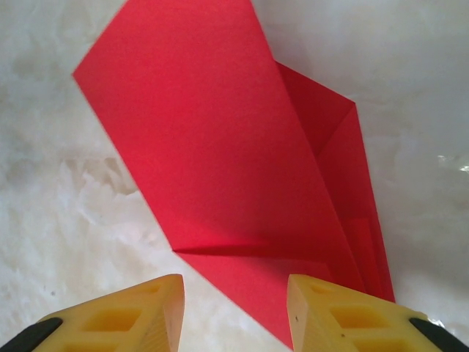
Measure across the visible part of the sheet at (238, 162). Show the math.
Real size ≈ 9.2 cm
Edge pixels: (153, 212), (349, 99)
Size in pixels = √((349 − 153)² + (212 − 99)²) = 226 px
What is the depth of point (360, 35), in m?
0.100
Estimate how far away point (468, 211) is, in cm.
9.3
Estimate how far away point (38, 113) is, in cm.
18.4
